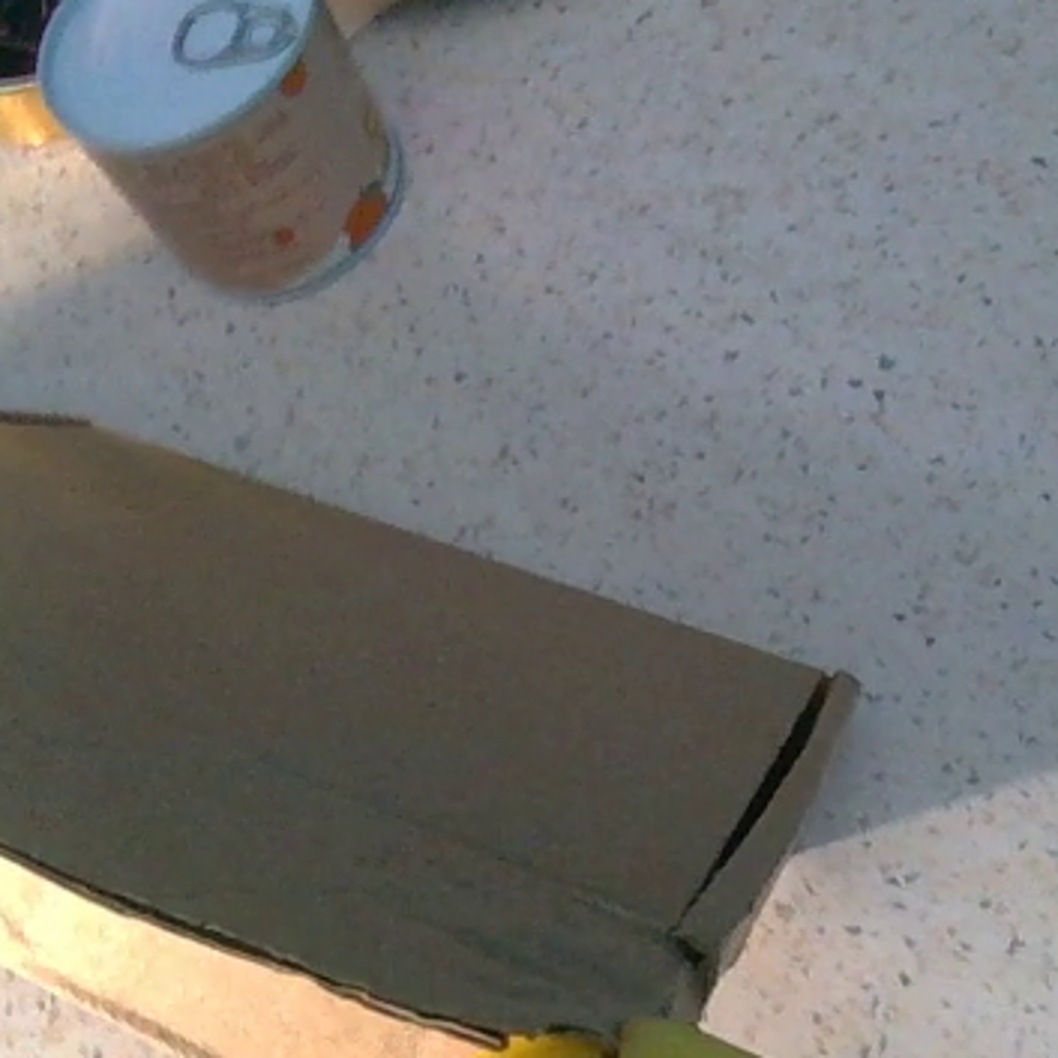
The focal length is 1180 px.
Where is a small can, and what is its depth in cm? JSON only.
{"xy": [196, 61], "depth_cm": 28.5}
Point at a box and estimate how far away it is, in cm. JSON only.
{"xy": [343, 801], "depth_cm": 13.5}
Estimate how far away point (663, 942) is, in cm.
12.1
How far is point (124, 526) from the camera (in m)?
0.213
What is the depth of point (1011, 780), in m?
0.249
